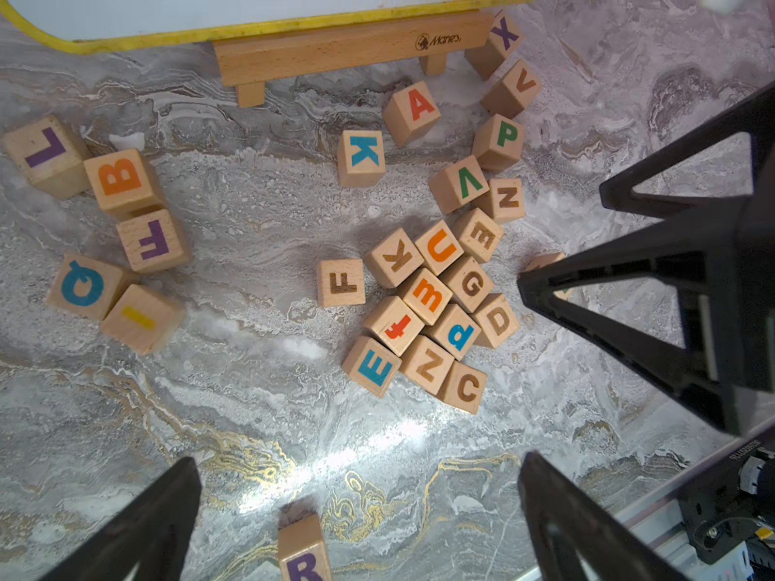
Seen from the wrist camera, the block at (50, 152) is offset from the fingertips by 0.178 metres to the left.
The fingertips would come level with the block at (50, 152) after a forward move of 0.136 metres.
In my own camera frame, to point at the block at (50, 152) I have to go up.
